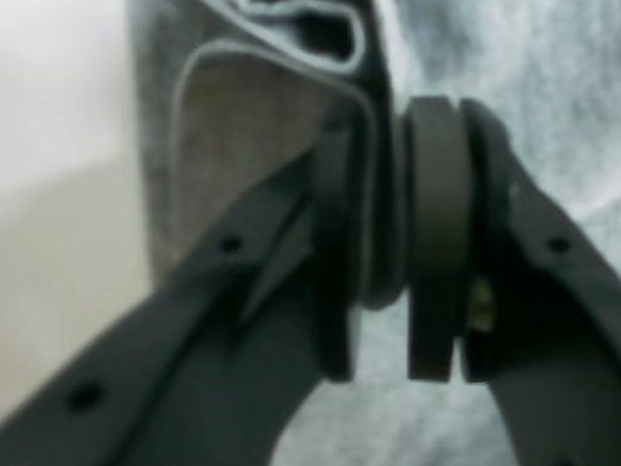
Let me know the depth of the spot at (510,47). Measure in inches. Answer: Approximately 4.4 inches
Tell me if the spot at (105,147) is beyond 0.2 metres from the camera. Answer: No
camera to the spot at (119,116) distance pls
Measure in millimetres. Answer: Approximately 133 millimetres
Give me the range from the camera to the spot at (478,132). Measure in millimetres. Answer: Approximately 98 millimetres
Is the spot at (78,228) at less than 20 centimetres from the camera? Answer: Yes
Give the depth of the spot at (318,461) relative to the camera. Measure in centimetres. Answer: Approximately 13.6 centimetres
